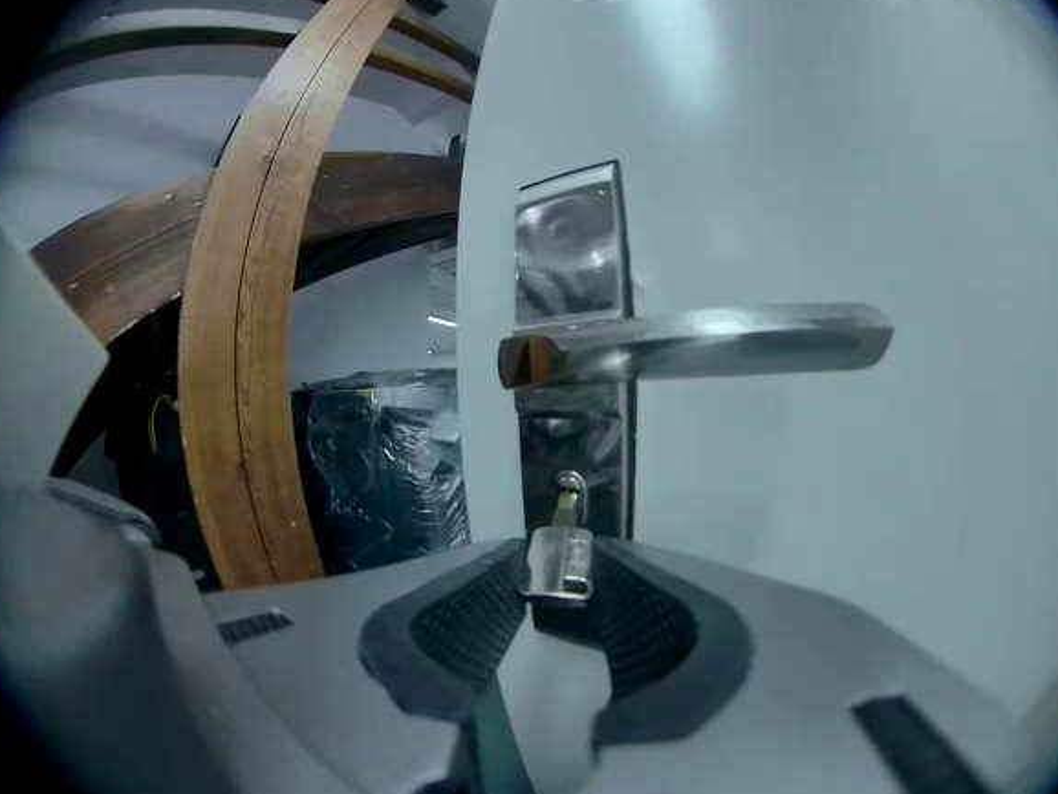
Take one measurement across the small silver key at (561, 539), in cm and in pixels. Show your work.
True span ≈ 2.5 cm
Edges: (529, 539), (592, 539)
Span in pixels = 592 − 529 = 63 px
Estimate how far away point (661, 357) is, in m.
0.077
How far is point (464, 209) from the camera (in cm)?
18.1
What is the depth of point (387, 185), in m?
0.530
